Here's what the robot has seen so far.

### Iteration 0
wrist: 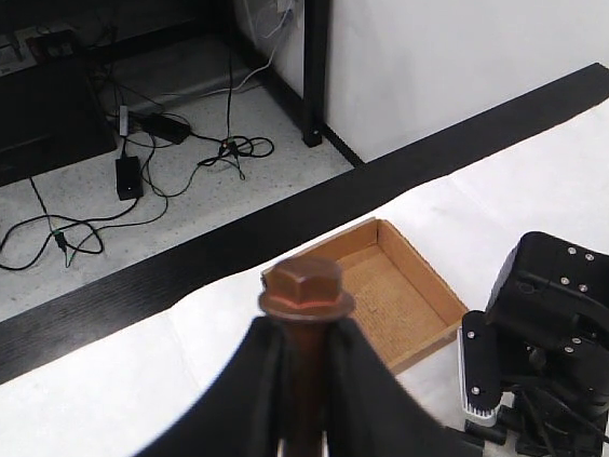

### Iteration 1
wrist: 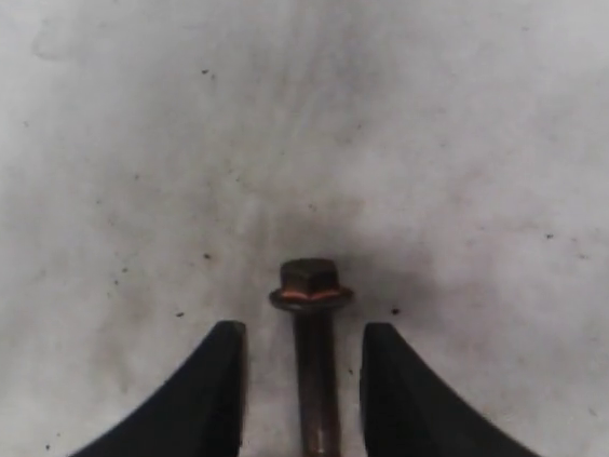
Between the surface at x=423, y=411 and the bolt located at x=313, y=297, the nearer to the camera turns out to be the surface at x=423, y=411.
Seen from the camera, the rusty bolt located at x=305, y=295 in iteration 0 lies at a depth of 0.11 meters.
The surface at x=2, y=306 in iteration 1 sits 0.14 meters from the camera.
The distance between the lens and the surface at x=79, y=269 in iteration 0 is 1.48 meters.
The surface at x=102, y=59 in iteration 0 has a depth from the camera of 2.04 meters.
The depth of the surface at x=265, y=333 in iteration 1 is 0.14 meters.
